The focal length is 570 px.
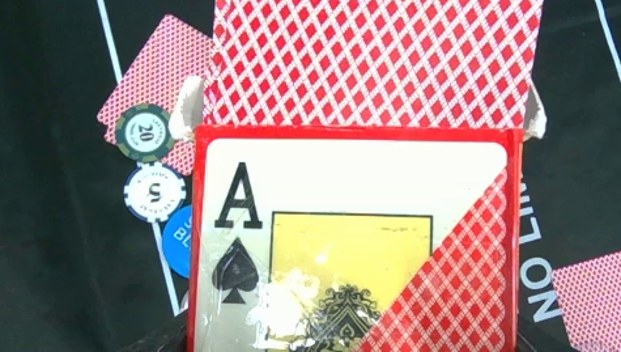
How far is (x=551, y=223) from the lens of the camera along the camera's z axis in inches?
14.95

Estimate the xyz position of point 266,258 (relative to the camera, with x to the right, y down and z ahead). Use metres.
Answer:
(-0.008, 0.016, 0.110)

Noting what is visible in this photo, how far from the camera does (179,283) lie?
0.37 m

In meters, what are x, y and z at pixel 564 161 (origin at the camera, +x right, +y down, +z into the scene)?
(0.179, -0.010, 0.389)

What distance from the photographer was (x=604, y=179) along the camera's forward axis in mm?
386

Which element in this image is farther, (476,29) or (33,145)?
(33,145)

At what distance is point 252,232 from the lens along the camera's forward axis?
11.1 cm

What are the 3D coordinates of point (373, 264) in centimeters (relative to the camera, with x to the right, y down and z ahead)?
(1.2, 1.7, 10.6)

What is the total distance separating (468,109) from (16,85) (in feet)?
1.22

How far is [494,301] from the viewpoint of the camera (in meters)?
0.10

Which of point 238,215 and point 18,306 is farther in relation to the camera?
point 18,306

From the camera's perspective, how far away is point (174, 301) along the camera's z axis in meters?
0.37

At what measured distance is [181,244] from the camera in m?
0.38

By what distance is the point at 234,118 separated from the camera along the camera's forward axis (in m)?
0.12

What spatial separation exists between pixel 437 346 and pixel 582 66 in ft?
1.20

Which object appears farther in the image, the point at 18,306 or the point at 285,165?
the point at 18,306

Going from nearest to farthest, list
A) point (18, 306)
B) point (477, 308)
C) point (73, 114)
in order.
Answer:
point (477, 308), point (18, 306), point (73, 114)

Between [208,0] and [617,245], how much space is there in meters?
0.33

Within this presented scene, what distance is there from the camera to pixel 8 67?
40.4cm

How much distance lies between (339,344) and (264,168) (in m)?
0.04

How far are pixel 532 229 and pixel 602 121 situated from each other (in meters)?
0.10

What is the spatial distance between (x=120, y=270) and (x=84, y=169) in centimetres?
7.1

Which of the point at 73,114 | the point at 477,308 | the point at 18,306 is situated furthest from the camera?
the point at 73,114
